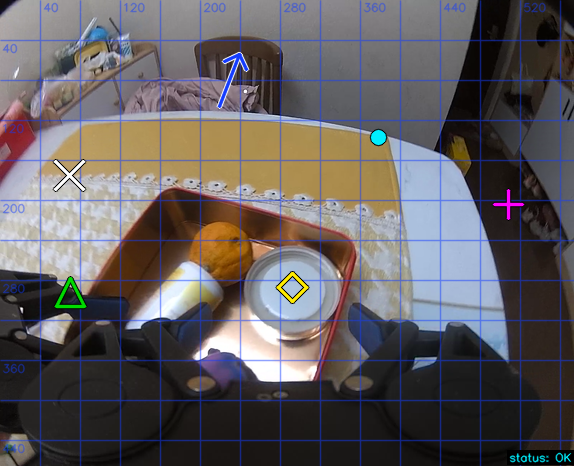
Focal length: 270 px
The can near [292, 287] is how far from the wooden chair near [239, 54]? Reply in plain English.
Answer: My estimate is 0.997 metres.
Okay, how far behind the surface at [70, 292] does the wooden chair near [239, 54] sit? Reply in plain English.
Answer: It's 0.685 metres deeper.
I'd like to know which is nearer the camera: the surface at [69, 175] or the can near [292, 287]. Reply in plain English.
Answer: Going with the can near [292, 287].
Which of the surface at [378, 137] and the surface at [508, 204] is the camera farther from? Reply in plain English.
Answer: I think the surface at [508, 204].
